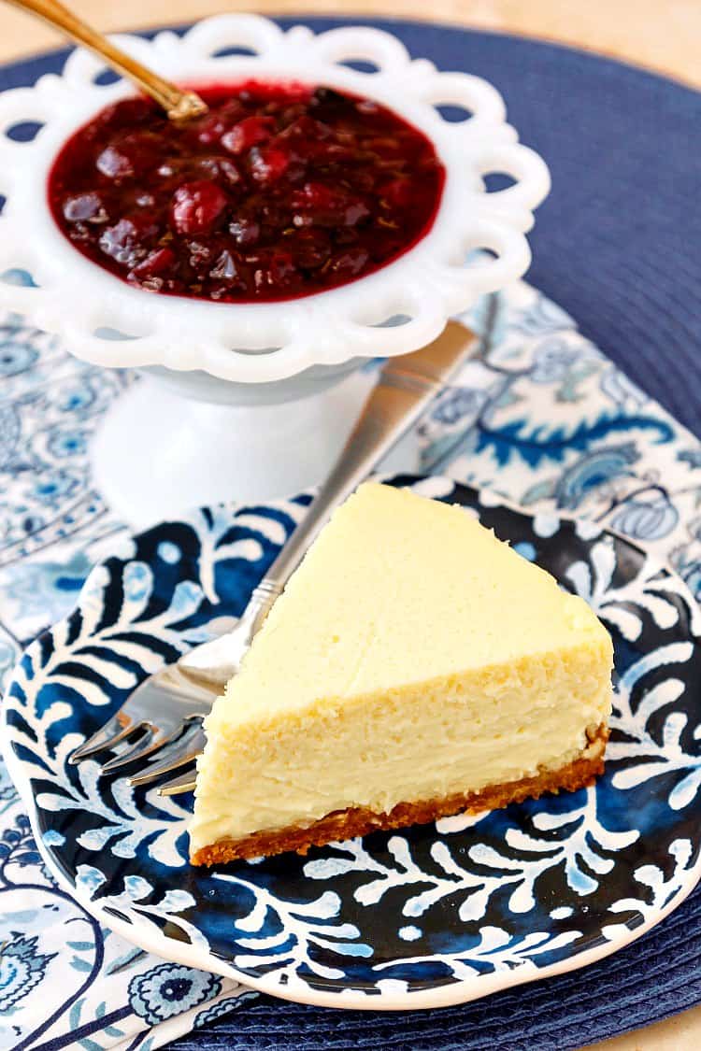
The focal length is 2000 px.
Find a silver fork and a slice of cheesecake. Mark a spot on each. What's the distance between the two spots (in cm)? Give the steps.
Silver fork: at (226, 654), depth ~ 49.8 cm
Slice of cheesecake: at (402, 686), depth ~ 46.0 cm
Difference in the image plane ~ 4.3 cm
Depth difference = 49.8 - 46.0 = 3.8 cm
Straight-line distance = sqrt(difference in the image plane**2 + depth difference**2) = sqrt(4.3**2 + 3.8**2) = 5.7 cm
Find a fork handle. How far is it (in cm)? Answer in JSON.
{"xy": [366, 447], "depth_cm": 54.4}
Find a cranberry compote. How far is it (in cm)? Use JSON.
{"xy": [247, 191], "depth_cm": 51.4}
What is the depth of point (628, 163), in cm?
68.3
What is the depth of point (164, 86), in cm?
55.3
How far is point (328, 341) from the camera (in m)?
0.49
